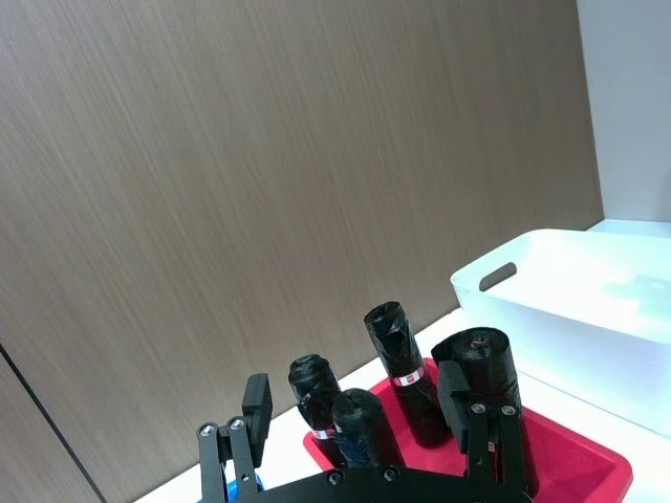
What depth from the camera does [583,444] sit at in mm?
321

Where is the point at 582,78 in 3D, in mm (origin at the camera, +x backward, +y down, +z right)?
(-753, -309, 451)

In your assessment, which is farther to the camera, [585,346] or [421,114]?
[421,114]

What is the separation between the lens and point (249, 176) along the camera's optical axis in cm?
52.7

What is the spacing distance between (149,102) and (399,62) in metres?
0.34

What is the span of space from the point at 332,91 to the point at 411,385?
386mm

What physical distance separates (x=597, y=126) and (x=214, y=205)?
2.356ft

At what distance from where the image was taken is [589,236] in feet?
1.81

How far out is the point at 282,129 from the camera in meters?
0.54

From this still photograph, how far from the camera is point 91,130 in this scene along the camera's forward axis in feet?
1.47

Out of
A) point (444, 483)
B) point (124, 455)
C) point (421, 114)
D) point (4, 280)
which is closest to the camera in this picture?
point (444, 483)

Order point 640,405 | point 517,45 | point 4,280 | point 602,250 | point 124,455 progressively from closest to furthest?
point 640,405 → point 4,280 → point 124,455 → point 602,250 → point 517,45

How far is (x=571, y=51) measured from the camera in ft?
2.41

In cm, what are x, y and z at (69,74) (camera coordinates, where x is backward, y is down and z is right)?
(-43.4, -18.2, -28.4)

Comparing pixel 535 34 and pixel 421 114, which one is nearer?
pixel 421 114

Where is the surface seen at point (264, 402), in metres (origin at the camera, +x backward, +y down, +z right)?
(-0.172, 0.066, -0.030)

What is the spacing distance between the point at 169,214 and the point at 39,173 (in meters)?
0.13

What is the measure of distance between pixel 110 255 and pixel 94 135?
133mm

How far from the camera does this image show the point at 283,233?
0.55 meters

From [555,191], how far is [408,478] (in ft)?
2.50

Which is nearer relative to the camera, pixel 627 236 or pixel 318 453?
pixel 318 453

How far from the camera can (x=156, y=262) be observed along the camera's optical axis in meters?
0.49

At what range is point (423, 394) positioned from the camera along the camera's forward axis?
1.407 feet
